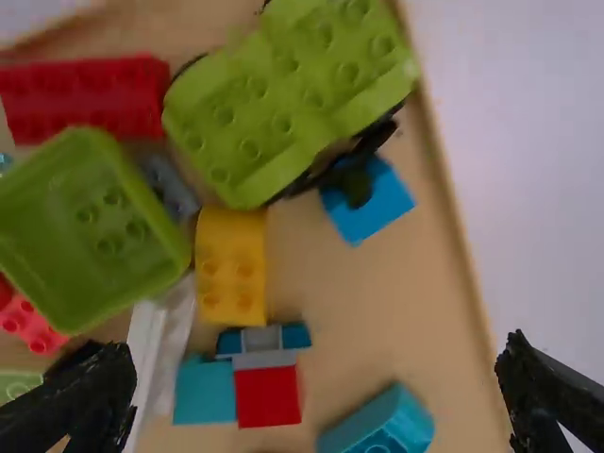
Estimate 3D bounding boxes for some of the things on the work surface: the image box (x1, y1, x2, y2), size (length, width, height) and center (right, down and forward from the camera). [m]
- teal toy brick: [216, 322, 311, 359], [0.048, 0.011, 0.015], [-0.020, 0.058, 0.195] m

